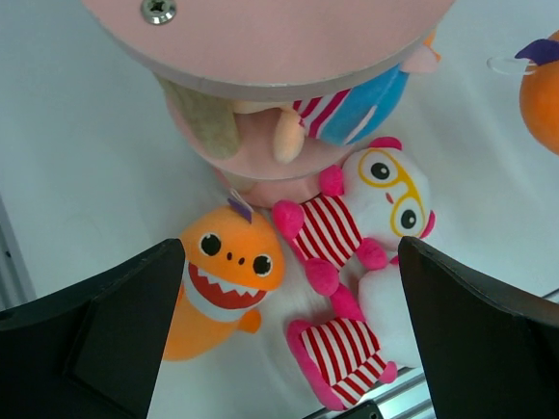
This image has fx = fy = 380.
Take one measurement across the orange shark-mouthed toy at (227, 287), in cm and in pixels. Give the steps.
Real size ≈ 15.8 cm
Endpoints: (220, 342), (239, 202)
Size in the image = √((239 − 220)² + (342 − 202)²) = 141 px
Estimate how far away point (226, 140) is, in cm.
25.7
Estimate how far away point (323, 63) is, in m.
0.136
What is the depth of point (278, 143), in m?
0.263
